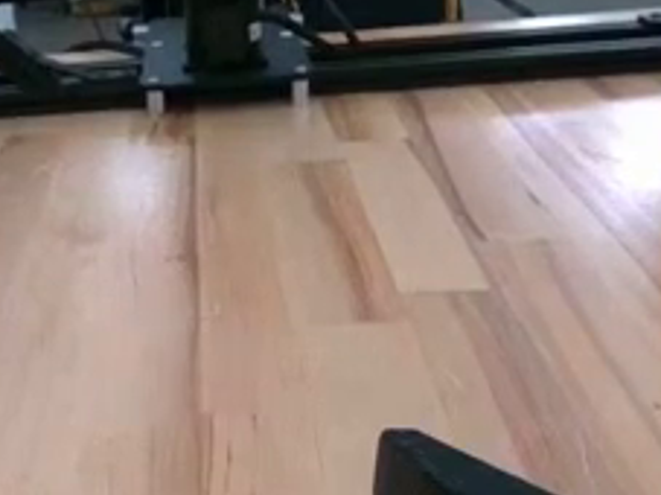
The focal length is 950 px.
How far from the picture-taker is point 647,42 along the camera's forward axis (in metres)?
0.78

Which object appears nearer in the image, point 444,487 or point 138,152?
point 444,487

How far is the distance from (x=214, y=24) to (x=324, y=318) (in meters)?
0.34

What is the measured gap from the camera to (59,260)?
19.11 inches

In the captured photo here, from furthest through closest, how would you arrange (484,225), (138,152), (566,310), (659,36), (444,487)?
1. (659,36)
2. (138,152)
3. (484,225)
4. (566,310)
5. (444,487)

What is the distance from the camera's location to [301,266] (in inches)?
19.16

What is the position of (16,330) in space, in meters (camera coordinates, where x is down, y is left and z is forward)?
(0.039, 0.146, 0.420)

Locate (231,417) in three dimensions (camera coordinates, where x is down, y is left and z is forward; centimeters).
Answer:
(6.7, 3.9, 36.9)

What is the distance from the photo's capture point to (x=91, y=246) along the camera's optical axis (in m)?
0.50

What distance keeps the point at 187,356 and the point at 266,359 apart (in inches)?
1.34

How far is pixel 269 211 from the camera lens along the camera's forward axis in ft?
1.79

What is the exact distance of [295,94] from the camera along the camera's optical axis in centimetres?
72.0

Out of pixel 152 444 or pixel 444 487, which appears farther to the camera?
pixel 152 444

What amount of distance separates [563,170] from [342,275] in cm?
18.6

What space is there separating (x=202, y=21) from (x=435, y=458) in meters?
0.64

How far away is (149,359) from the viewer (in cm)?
40.5

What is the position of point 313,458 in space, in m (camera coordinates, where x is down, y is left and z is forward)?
(0.077, 0.007, 0.350)

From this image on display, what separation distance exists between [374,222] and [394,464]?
43.0cm

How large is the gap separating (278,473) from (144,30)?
1.801ft

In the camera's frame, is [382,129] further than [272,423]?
Yes

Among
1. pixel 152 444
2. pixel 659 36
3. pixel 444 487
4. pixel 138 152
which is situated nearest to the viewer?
pixel 444 487

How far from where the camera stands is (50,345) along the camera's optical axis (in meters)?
0.41

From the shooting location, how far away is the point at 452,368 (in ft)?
1.34
